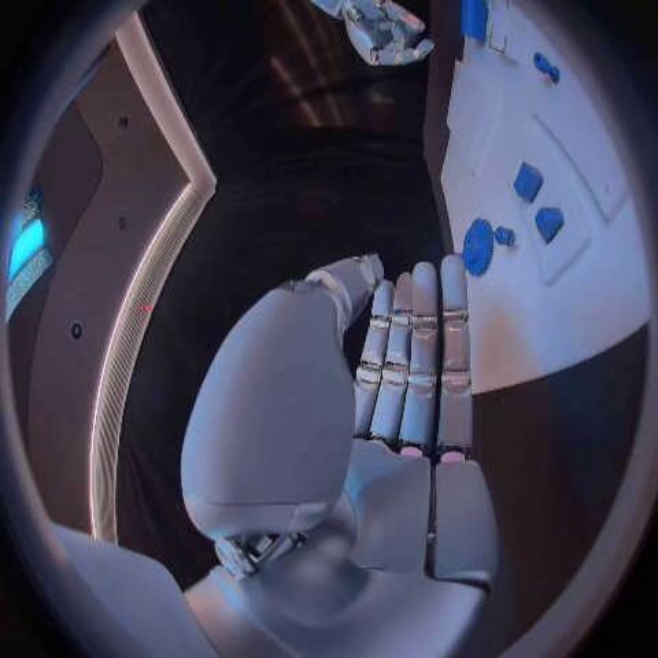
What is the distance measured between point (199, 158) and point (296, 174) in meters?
1.149

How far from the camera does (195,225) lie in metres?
1.210

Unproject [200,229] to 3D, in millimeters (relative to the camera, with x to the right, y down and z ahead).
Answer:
(-1035, -626, 1174)

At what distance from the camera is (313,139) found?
4.066 feet

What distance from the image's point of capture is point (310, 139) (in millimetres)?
1244

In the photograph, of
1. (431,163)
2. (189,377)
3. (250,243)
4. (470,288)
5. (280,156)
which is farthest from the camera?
(280,156)

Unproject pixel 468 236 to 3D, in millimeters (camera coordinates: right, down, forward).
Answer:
(177, -95, 190)

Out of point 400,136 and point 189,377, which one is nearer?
point 189,377

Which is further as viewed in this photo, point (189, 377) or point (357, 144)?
point (357, 144)

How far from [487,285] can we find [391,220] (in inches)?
34.66

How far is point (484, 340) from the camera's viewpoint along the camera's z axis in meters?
0.177

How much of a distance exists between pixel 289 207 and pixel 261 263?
0.382 meters

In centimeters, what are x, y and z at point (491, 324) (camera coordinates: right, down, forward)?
(18.1, -0.4, 16.3)

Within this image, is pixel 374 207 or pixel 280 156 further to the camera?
pixel 280 156

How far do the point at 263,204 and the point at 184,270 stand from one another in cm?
67.4

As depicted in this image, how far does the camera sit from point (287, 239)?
98.0 centimetres

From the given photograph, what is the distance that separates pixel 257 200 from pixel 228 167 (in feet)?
2.852

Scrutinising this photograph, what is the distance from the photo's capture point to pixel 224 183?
1423 millimetres

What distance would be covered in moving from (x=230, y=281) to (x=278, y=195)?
613 mm

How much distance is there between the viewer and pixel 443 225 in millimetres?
337

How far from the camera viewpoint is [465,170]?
7.88 inches

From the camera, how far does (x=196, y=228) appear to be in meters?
1.190

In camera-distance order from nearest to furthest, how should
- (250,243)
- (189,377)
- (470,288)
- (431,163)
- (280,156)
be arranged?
(470,288) → (431,163) → (189,377) → (250,243) → (280,156)
